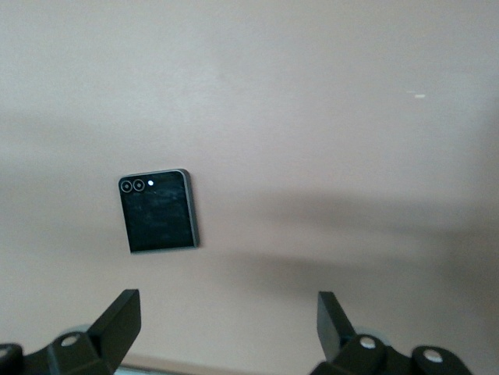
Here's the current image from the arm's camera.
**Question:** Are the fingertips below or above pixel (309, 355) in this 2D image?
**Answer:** above

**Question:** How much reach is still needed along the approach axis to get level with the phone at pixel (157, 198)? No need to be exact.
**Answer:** 15 centimeters

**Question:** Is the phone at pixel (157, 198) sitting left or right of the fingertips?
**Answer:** left

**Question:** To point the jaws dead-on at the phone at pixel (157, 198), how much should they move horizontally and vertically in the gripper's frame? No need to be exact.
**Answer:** 9 centimeters left, then 3 centimeters up

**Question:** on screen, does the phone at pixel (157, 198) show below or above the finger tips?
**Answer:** above

